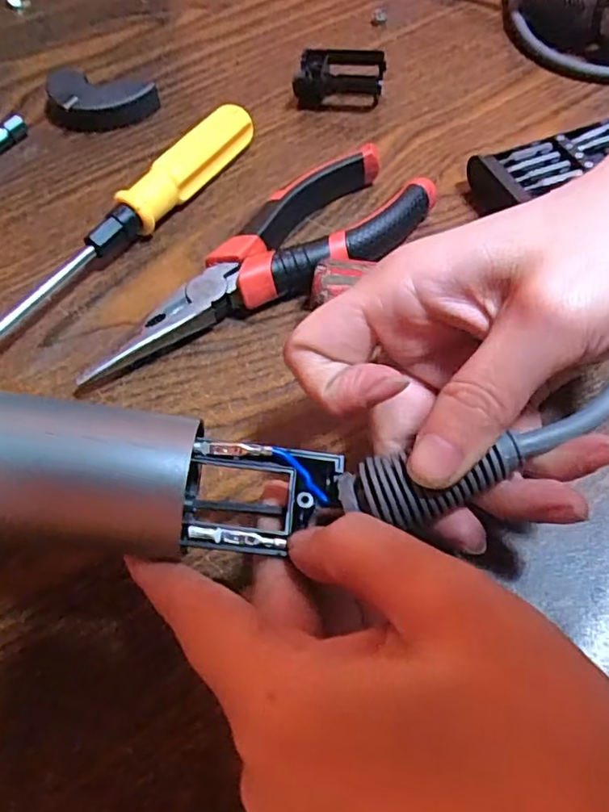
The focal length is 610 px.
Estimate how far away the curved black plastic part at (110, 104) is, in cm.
31.6
